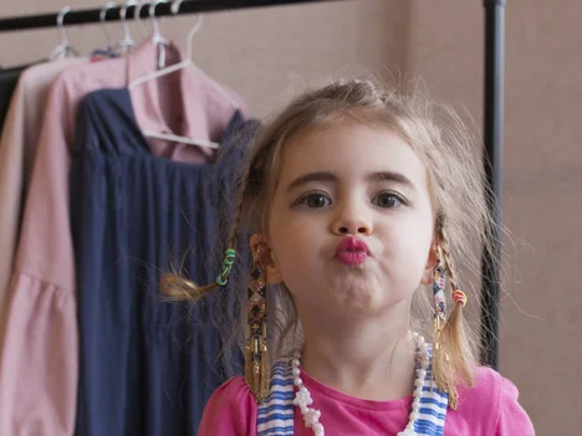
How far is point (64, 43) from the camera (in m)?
1.470
